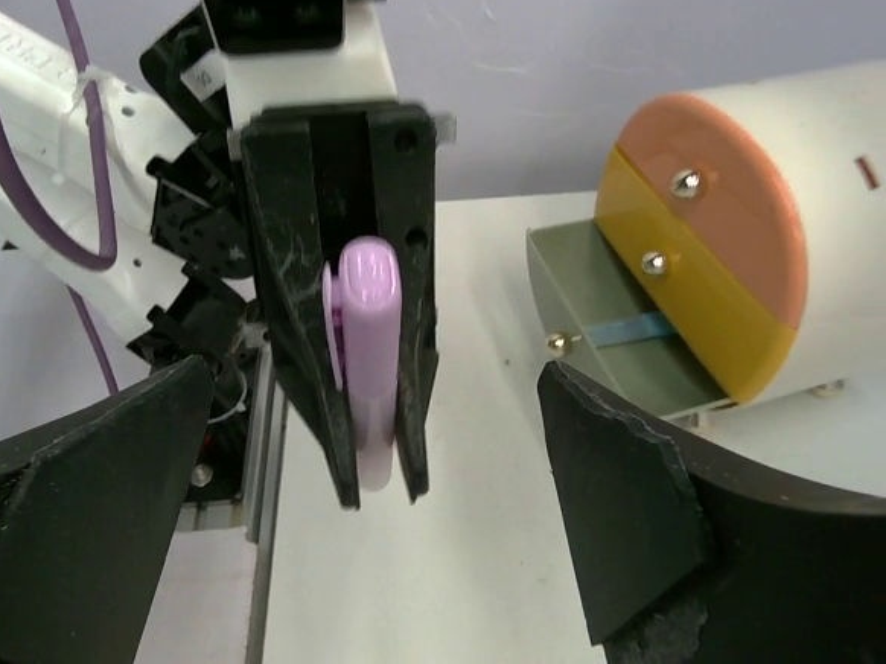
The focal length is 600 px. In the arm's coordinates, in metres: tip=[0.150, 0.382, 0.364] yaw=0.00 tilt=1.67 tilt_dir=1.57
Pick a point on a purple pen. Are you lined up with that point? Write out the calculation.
Purple pen: at (363, 297)
Where the gripper would land if lowered straight down: (373, 373)
Error right in the picture: about -0.001 m
Error up in the picture: about 0.005 m
Picture right, in the arm's axes = (cos(yaw), sin(yaw)) = (cos(0.00), sin(0.00)) = (1.000, 0.000)
Picture up, in the arm's axes = (-sin(yaw), cos(yaw)) = (0.000, 1.000)
Move = error right * picture right + error up * picture up = -0.001 * (1.000, 0.000) + 0.005 * (0.000, 1.000) = (-0.001, 0.005) m
New position = tip + move = (0.150, 0.382) + (-0.001, 0.005) = (0.149, 0.387) m
Length of the move = sqrt((-0.001)^2 + 0.005^2) = 0.005 m
Lined up (within 0.02 m)? 0.005 < 0.02, so yes
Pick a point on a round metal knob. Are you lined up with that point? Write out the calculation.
Round metal knob: at (688, 183)
Where the gripper would land if lowered straight down: (373, 373)
Error right in the picture: about 0.193 m
Error up in the picture: about 0.249 m
Picture right, in the arm's axes = (cos(yaw), sin(yaw)) = (cos(0.00), sin(0.00)) = (1.000, 0.000)
Picture up, in the arm's axes = (-sin(yaw), cos(yaw)) = (0.000, 1.000)
Move = error right * picture right + error up * picture up = 0.193 * (1.000, 0.000) + 0.249 * (0.000, 1.000) = (0.193, 0.249) m
New position = tip + move = (0.150, 0.382) + (0.193, 0.249) = (0.343, 0.631) m
Length of the move = sqrt(0.193^2 + 0.249^2) = 0.315 m
Lined up (within 0.02 m)? 0.315 >= 0.02, so no
